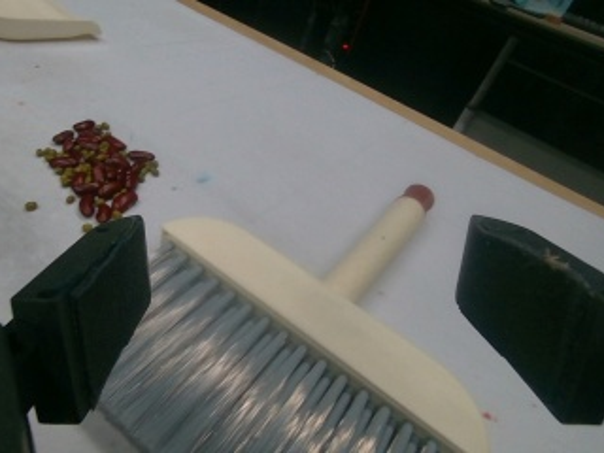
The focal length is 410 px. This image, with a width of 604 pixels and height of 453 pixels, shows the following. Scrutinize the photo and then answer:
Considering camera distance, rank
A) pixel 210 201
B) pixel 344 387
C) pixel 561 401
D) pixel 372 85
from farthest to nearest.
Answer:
pixel 372 85, pixel 210 201, pixel 344 387, pixel 561 401

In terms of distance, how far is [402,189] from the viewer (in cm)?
33.2

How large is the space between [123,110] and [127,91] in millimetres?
34

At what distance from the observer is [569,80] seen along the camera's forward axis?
1.411 meters

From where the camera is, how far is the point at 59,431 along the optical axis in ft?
0.416

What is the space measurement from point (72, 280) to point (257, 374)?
0.345 feet

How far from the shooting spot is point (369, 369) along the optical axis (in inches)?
6.40

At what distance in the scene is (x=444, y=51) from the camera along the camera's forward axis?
162.8cm

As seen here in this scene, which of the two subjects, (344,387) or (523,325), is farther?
(344,387)

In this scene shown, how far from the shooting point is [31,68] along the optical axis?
30.4 centimetres

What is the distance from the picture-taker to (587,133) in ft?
4.731

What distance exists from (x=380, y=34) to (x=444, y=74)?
346 mm

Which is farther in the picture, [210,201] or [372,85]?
[372,85]

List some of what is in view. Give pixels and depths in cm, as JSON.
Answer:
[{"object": "cream handle", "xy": [372, 250], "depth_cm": 22.4}]

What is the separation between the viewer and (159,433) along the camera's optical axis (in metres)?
0.131

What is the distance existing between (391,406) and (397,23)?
1.847 m

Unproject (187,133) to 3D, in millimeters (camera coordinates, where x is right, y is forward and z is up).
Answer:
(-86, 301, 70)

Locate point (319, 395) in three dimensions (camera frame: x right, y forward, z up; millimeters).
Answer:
(6, 157, -64)
